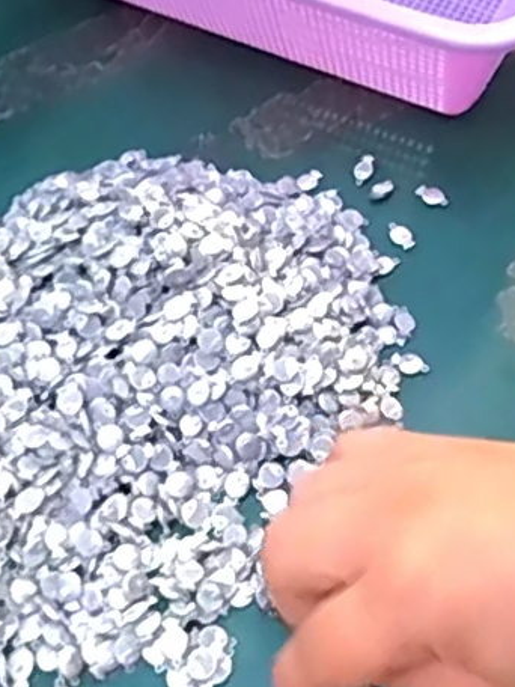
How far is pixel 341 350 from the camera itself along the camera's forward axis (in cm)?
30.9

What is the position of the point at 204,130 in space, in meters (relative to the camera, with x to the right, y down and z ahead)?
(-0.025, -0.098, 0.388)

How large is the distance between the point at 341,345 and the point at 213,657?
0.111m

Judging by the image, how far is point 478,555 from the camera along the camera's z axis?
215 millimetres

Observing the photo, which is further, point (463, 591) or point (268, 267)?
point (268, 267)

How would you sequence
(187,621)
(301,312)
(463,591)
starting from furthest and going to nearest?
(301,312), (187,621), (463,591)

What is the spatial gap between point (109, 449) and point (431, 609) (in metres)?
0.128

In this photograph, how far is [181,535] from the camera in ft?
0.974

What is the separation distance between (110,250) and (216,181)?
0.207 ft

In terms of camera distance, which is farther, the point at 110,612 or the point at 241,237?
the point at 241,237

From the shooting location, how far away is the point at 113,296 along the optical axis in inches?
12.12

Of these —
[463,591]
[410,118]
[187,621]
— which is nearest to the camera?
[463,591]

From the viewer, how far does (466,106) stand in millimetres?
369

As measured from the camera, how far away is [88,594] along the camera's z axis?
0.938 feet

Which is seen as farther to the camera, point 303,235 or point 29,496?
point 303,235

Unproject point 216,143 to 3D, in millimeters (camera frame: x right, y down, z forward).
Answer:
(-19, -91, 383)

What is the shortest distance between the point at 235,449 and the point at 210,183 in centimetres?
11.4

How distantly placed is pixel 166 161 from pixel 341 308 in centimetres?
11.0

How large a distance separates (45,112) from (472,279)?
0.694 ft

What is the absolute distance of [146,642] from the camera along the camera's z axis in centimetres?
27.8

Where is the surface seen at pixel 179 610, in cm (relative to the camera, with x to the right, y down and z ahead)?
(-2.4, 8.4, 28.2)

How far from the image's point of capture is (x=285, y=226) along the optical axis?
13.39 inches

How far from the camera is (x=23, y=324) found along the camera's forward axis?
12.51 inches
